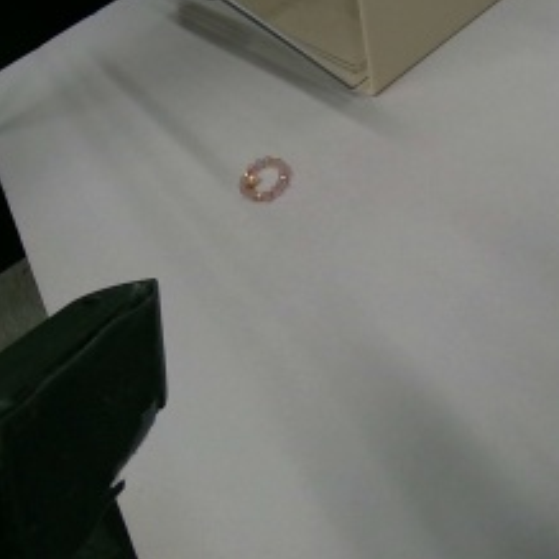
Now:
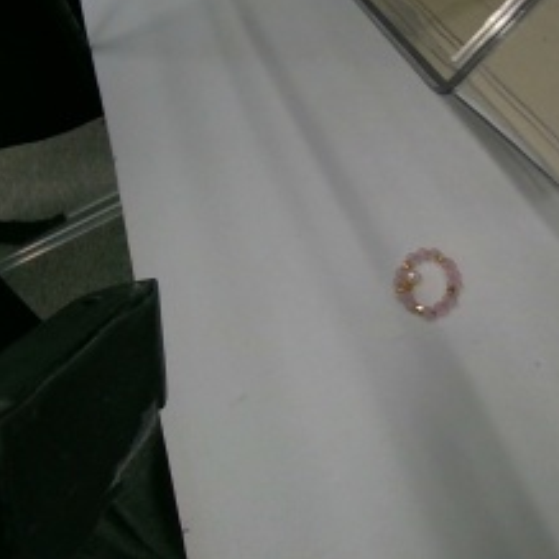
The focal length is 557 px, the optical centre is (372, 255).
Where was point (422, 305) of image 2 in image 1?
[261, 191]
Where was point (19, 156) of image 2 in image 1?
out of view
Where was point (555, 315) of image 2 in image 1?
[360, 166]
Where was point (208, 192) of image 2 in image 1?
[86, 185]
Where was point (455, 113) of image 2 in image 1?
[277, 77]
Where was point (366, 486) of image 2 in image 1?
[229, 317]
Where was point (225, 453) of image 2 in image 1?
hidden
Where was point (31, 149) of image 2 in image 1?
out of view
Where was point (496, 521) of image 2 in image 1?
[330, 301]
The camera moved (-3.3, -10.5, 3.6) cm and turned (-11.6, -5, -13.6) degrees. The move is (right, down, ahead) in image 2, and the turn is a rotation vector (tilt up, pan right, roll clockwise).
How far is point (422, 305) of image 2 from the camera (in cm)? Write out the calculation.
Match in image 1: (261, 191)
Lens distortion: small
Without the rotation = (261, 191) rotated by (11.6, 5, 13.6) degrees = (339, 55)
Disparity in y = 55 - 305 = -250 px
Pixels from centre = 55 - 255 = -200 px
Depth = (focal length · move down - pixels from centre · move ahead) / disparity = (557 · (-10.5) - (-200) · 3.6) / (-250) = (-5848.5 - (-720)) / (-250) = -5128.5 / (-250) = 20.5 cm
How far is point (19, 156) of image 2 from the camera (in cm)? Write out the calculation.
Match in image 1: out of view, so can't triangulate
Estimated depth ≈ 147.3 cm
